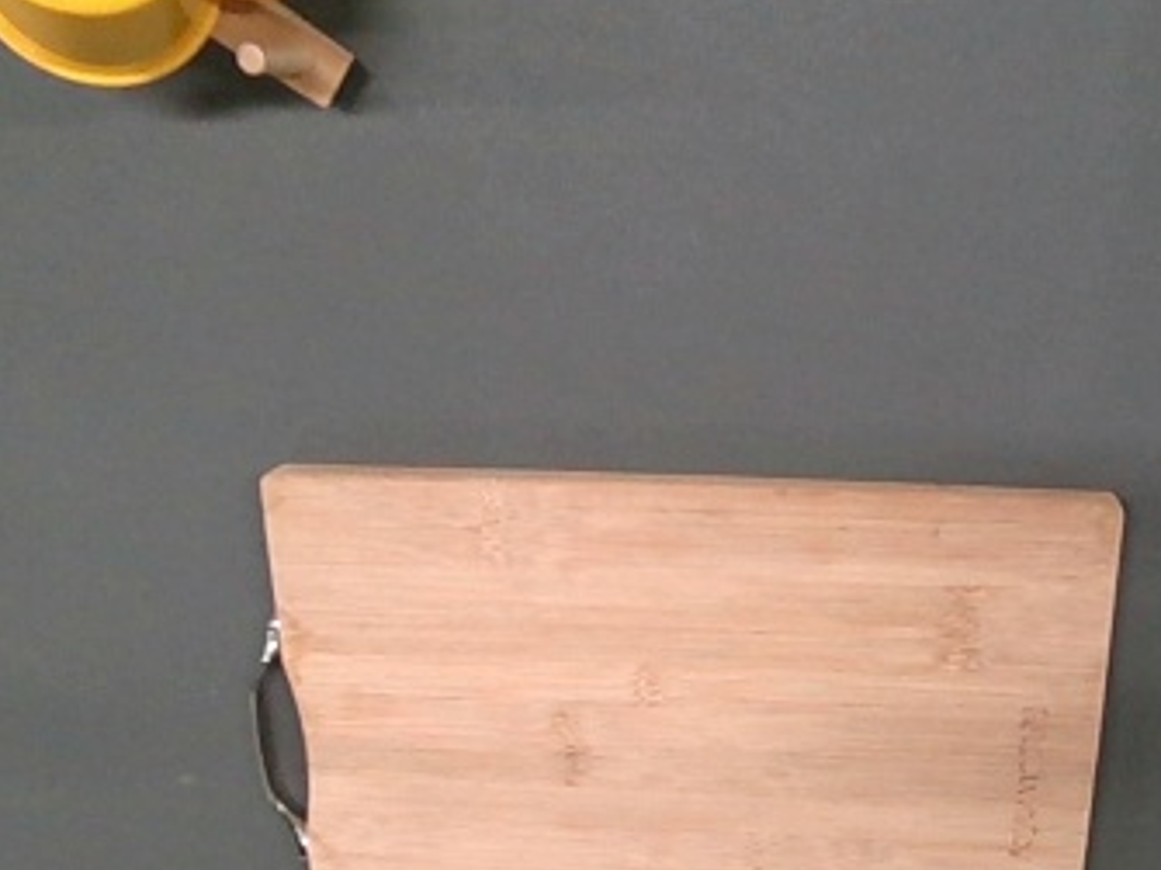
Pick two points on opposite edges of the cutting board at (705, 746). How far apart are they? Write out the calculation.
Actual size ≈ 32.5 cm
Edges: (304, 732), (1094, 760)
Size in the image = √((1094 - 304)² + (760 - 732)²) = 790 px
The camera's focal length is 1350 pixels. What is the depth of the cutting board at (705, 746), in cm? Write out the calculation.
Distance from the camera = focal length · actual size / size in the image = 1350 · 32.5 / 790 = 55.5 cm
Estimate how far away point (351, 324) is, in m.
0.509
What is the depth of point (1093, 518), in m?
0.503
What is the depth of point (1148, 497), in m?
0.511
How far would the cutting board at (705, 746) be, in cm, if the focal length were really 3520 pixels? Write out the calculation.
Distance from the camera = focal length · actual size / size in the image = 3520 · 32.5 / 790 = 144.8 cm
